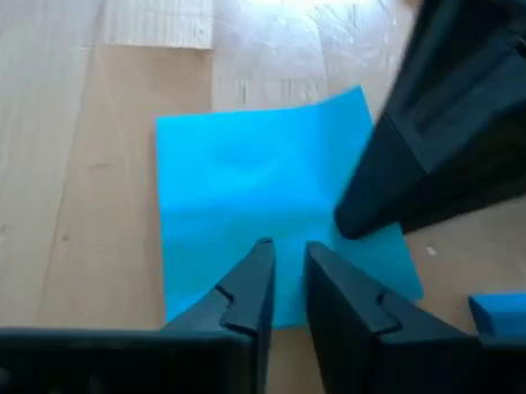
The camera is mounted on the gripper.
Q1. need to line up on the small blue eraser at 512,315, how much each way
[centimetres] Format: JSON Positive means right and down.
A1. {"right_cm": 6, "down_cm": 1}

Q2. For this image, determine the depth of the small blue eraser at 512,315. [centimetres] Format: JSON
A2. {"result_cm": 10}

